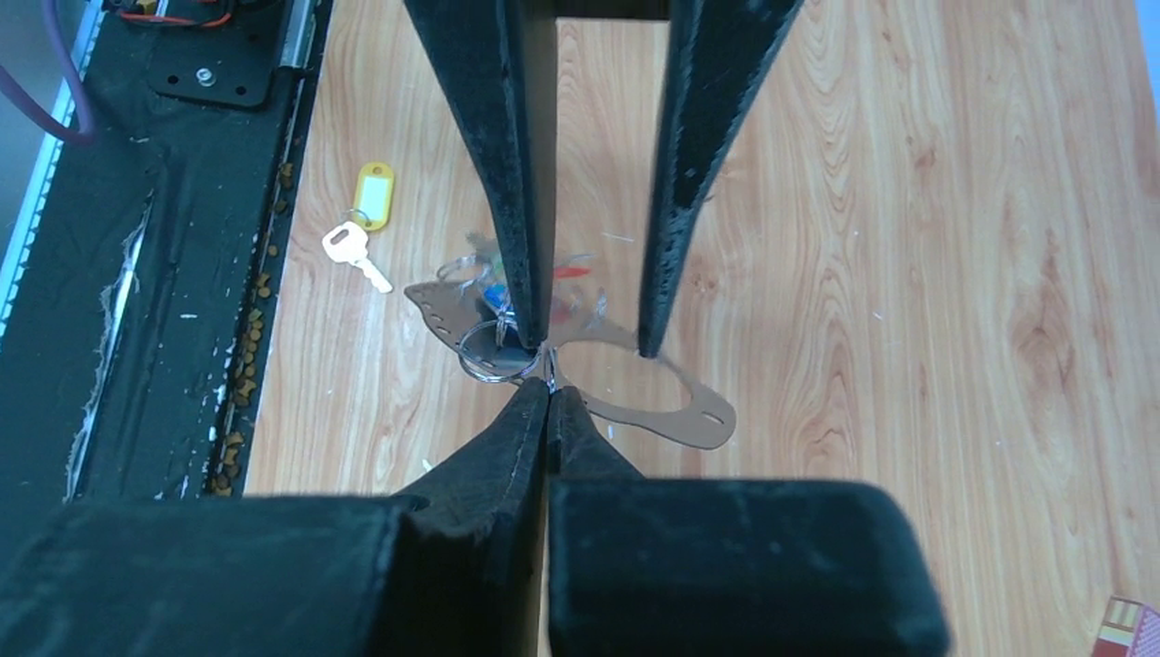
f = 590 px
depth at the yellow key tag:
0.38 m
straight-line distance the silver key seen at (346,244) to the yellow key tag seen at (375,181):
0.05 m
